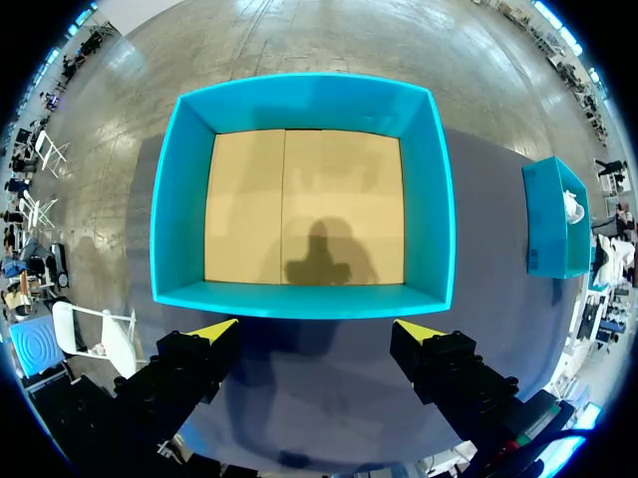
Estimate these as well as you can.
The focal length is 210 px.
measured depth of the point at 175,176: 0.247 m
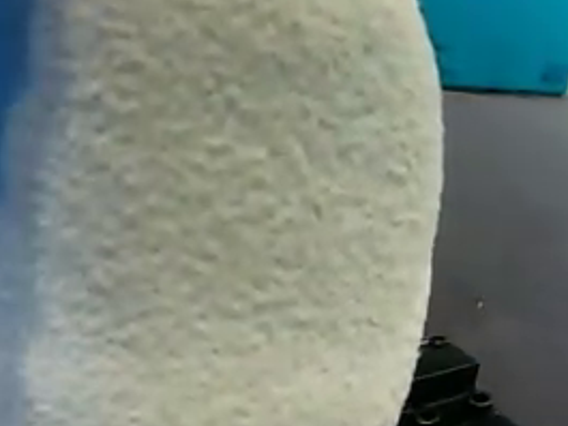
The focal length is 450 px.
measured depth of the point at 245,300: 0.047 m
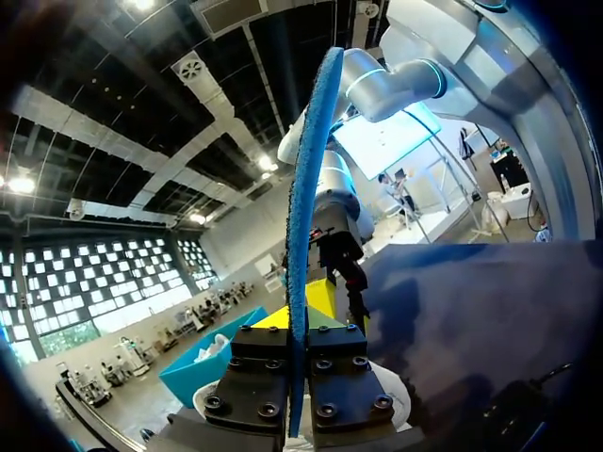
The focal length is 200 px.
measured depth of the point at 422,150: 2.755 m
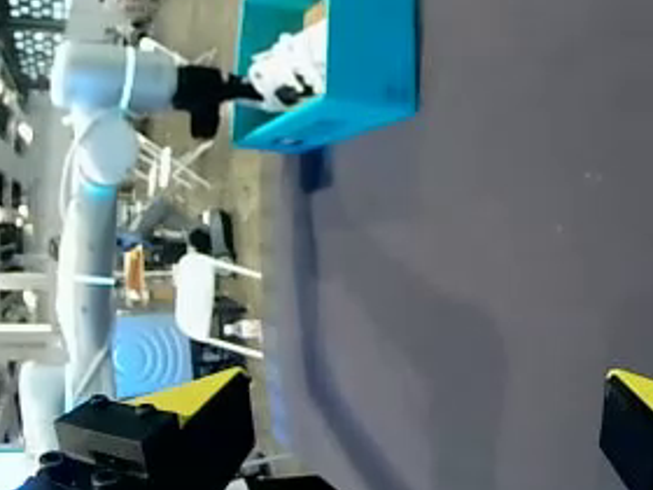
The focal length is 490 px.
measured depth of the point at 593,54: 0.383 m
